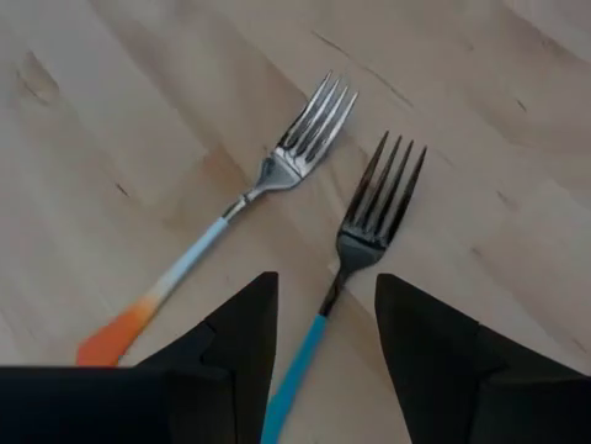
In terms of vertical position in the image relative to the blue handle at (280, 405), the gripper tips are further up.
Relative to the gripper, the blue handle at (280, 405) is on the left.
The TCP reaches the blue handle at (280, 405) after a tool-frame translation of 18 mm left, 68 mm down and 30 mm forward.
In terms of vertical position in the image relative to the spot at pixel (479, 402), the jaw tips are further up.
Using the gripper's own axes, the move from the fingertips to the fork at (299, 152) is 10 mm left, 25 mm up and 83 mm forward.
